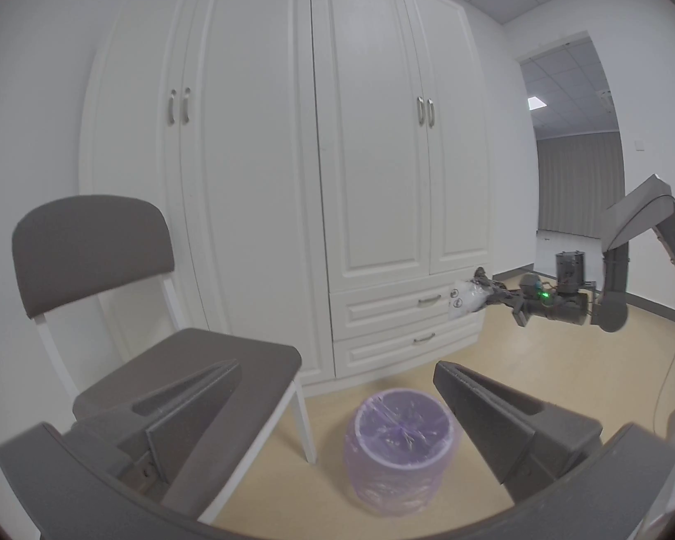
Operator: Which is more close to camera, point (200, 418) or point (398, 138)?
Robot: point (200, 418)
Operator: Compute the depth of point (284, 198) in camera coordinates. [inches] Just the number.
Robot: 22.7
Operator: Is point (321, 99) nearer than 10 in to the camera or not? Answer yes or no.
Robot: No.
Operator: distance point (321, 99) and point (398, 138)
[inches] Just the number.
Robot: 10.9
Operator: Tell me how far into the scene point (501, 379) sits, measured from the camera. [inches] Just the number.
Robot: 28.8
Operator: What depth does the camera see point (522, 234) at? [inches] Just the number.
Robot: 68.3
Operator: Camera distance of point (376, 184)? [inches] Just the number.
Robot: 25.2
